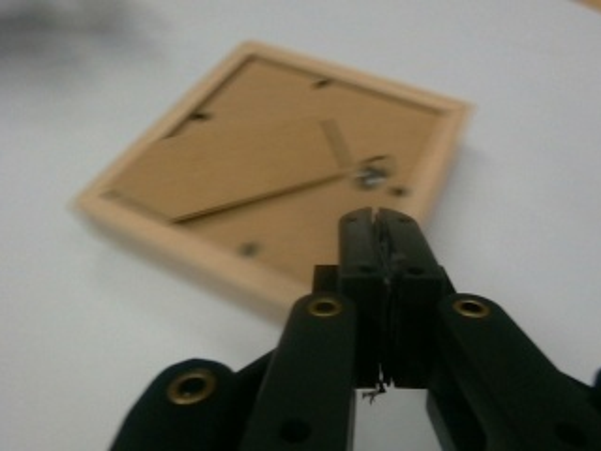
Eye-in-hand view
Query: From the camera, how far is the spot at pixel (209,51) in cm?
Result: 26.0 cm
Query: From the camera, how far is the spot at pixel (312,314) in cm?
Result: 7.0 cm
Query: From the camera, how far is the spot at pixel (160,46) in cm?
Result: 26.6 cm
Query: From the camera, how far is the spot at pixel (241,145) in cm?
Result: 17.0 cm
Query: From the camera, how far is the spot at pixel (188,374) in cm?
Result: 6.1 cm
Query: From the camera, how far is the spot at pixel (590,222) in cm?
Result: 17.2 cm
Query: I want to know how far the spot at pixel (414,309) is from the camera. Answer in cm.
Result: 7.3 cm
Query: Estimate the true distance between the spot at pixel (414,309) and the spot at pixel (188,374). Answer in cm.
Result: 4.0 cm
